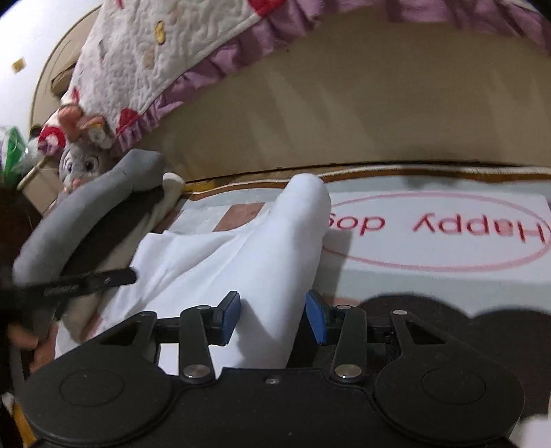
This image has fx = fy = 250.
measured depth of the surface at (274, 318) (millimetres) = 141
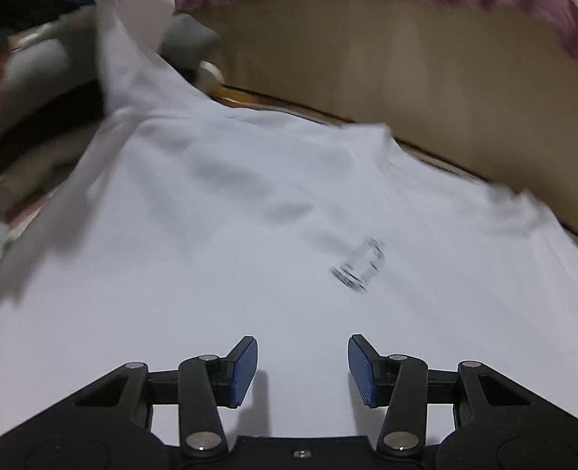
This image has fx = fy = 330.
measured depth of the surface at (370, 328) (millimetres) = 191
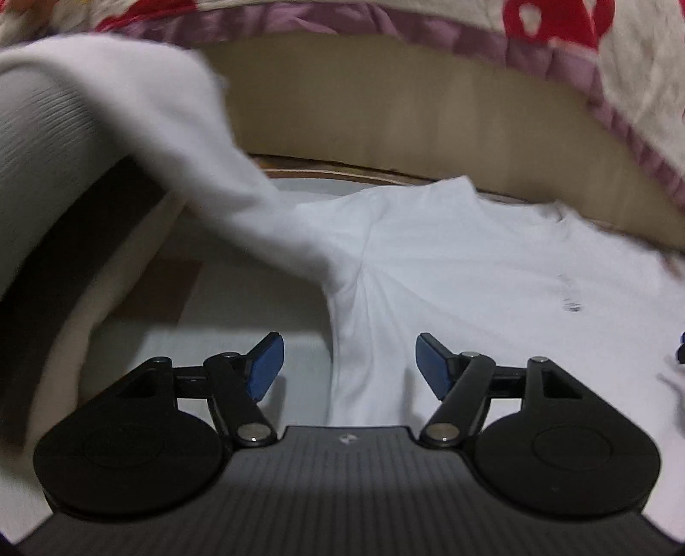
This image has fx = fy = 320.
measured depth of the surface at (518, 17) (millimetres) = 238
